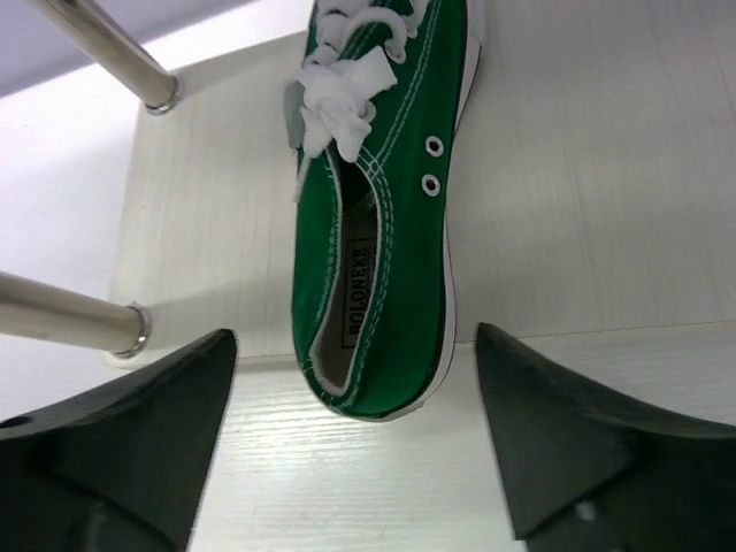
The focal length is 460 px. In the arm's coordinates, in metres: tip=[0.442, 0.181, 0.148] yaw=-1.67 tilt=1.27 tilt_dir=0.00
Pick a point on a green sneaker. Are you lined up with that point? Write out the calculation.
Green sneaker: at (363, 166)
Spot straight below the gripper: (430, 389)
Gap right in the picture ≈ 0.010 m (as if seen from straight overhead; perspective puts the point's pixel left of the landing spot)
Gap up in the picture ≈ 0.053 m
Picture right, in the arm's axes = (cos(yaw), sin(yaw)) = (cos(-1.67), sin(-1.67)) = (-0.099, -0.995)
Picture up, in the arm's axes = (-sin(yaw), cos(yaw)) = (0.995, -0.099)
Move = gap right × picture right + gap up × picture up = 0.010 × (-0.099, -0.995) + 0.053 × (0.995, -0.099) = (0.052, -0.015) m
New position = tip + move = (0.442, 0.181) + (0.052, -0.015) = (0.494, 0.166) m
Distance to move = √(0.052² + (-0.015)²) = 0.054 m
Lined up (within 0.02 m)? 0.054 ≥ 0.02, so no
